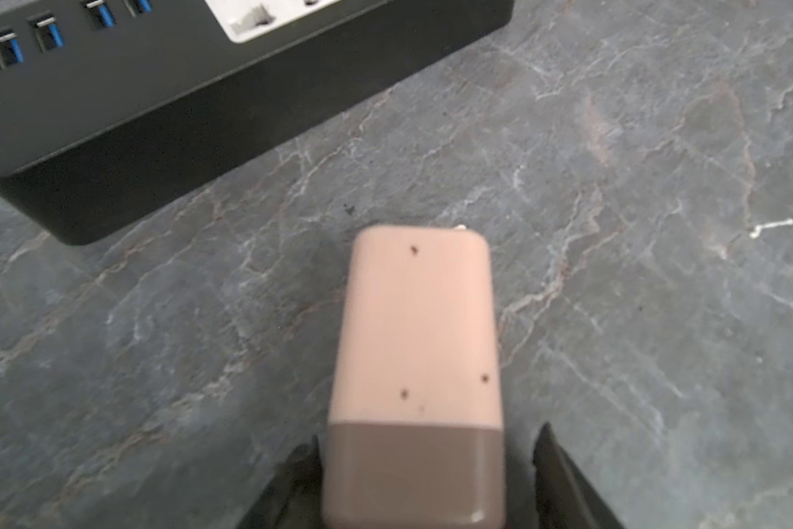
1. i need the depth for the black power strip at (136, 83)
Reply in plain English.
The black power strip sits 107 millimetres from the camera.
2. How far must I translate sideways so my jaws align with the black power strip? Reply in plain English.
Lining my fingers up with the black power strip takes a sideways move of 68 millimetres to the left.
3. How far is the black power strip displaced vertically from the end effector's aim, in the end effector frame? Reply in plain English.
To line the gripper up with the black power strip in its own frame, it must move 63 millimetres up.
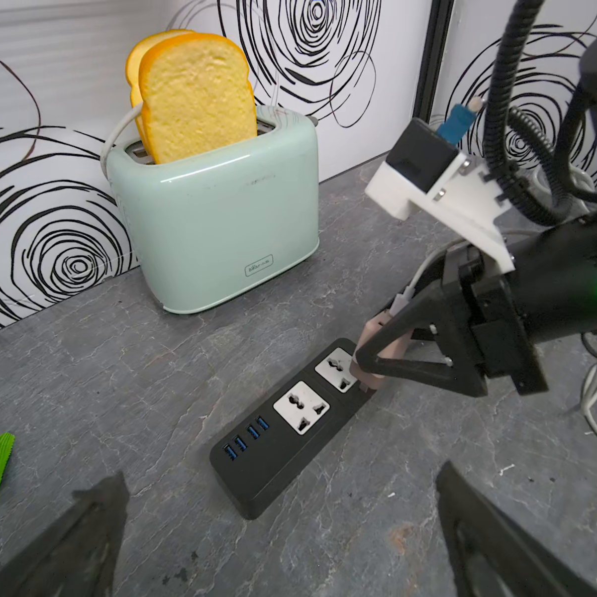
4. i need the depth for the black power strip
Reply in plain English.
The black power strip sits 256 millimetres from the camera.
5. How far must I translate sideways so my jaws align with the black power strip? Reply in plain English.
Lining my fingers up with the black power strip takes a sideways move of 4 millimetres to the right.
